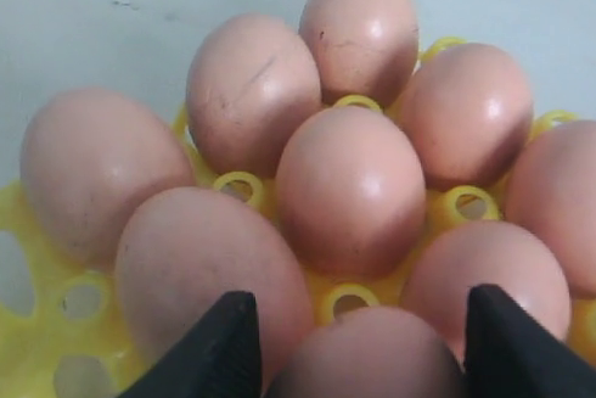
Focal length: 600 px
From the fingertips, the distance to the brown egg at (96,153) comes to 8.1 centimetres.
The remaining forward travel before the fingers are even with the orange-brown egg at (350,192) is 3.8 centimetres.
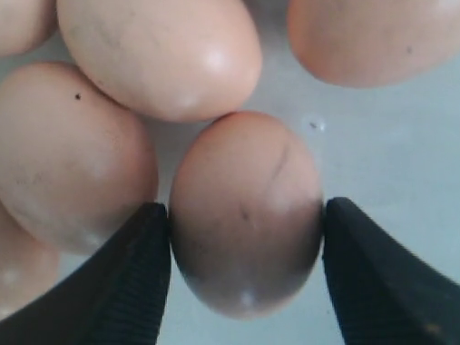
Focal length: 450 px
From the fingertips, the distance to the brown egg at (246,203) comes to 2.0 centimetres.
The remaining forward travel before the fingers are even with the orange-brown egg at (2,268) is 0.8 centimetres.
